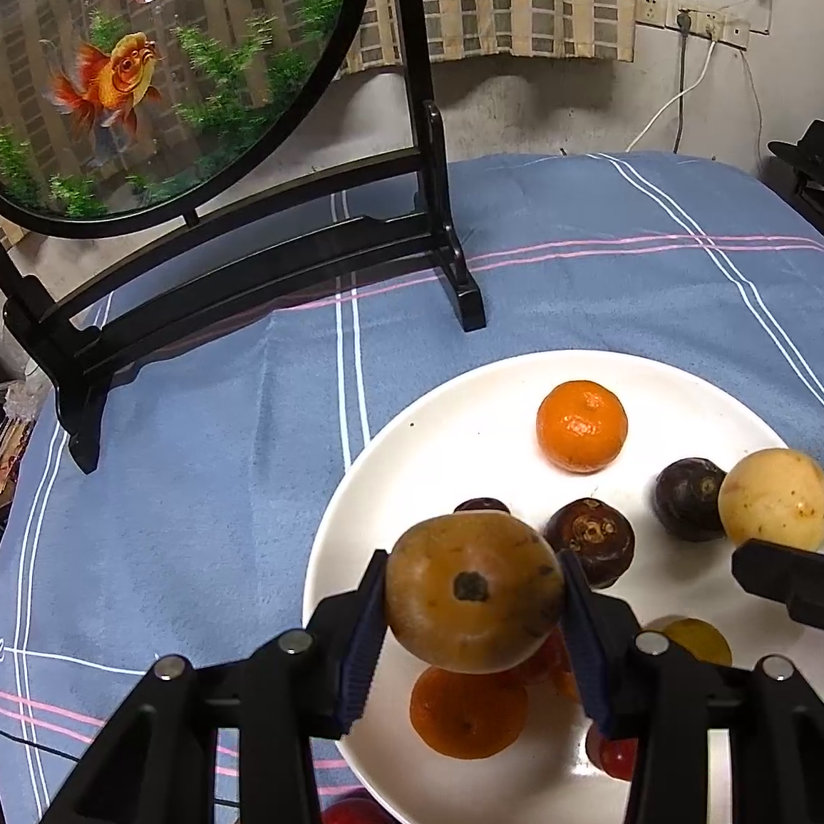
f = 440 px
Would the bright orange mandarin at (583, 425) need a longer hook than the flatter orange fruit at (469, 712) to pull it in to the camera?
yes
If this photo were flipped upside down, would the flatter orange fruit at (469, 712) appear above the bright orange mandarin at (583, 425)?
yes
